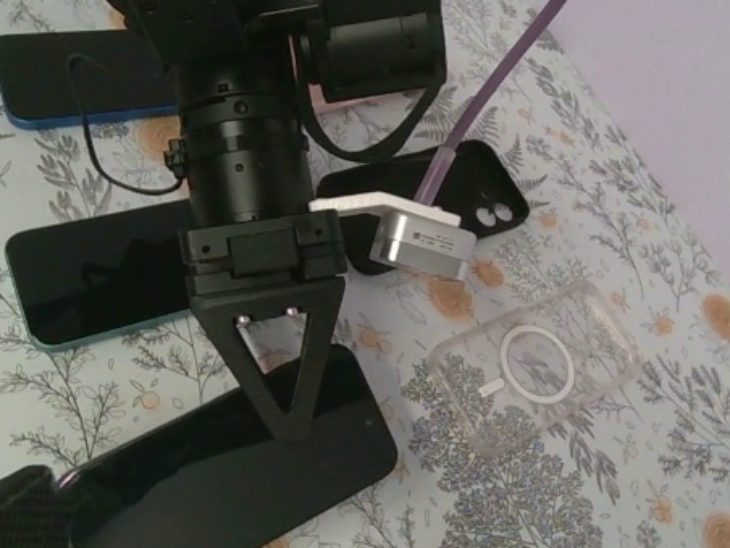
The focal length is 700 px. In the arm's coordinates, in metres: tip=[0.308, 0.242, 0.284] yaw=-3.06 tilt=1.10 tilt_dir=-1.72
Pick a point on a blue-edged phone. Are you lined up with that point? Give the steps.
Blue-edged phone: at (97, 288)
Going straight down, the gripper lands: below the image
Offset right in the image ~ -0.074 m
Offset up in the image ~ 0.170 m
Image right, in the arm's axes = (cos(yaw), sin(yaw)) = (cos(-3.06), sin(-3.06)) = (-0.997, -0.082)
Image up, in the arm's axes = (-sin(yaw), cos(yaw)) = (0.082, -0.997)
Move = offset right * image right + offset up * image up = -0.074 * (-0.997, -0.082) + 0.170 * (0.082, -0.997) = (0.088, -0.163) m
Target = tip + move = (0.308, 0.242) + (0.088, -0.163) = (0.396, 0.079) m
Length of the move = sqrt(0.088**2 + (-0.163)**2) = 0.185 m
Lined up (within 0.02 m)? 0.185 >= 0.02, so no
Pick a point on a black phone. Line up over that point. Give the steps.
Black phone: at (233, 472)
Going straight down, the gripper lands: below the image
Offset right in the image ~ 0.010 m
Offset up in the image ~ 0.079 m
Image right, in the arm's axes = (cos(yaw), sin(yaw)) = (cos(-3.06), sin(-3.06)) = (-0.997, -0.082)
Image up, in the arm's axes = (-sin(yaw), cos(yaw)) = (0.082, -0.997)
Move = offset right * image right + offset up * image up = 0.010 * (-0.997, -0.082) + 0.079 * (0.082, -0.997) = (-0.003, -0.080) m
Target = tip + move = (0.308, 0.242) + (-0.003, -0.080) = (0.305, 0.162) m
Length of the move = sqrt((-0.003)**2 + (-0.080)**2) = 0.080 m
Lined up already (within 0.02 m)? 0.080 >= 0.02, so no
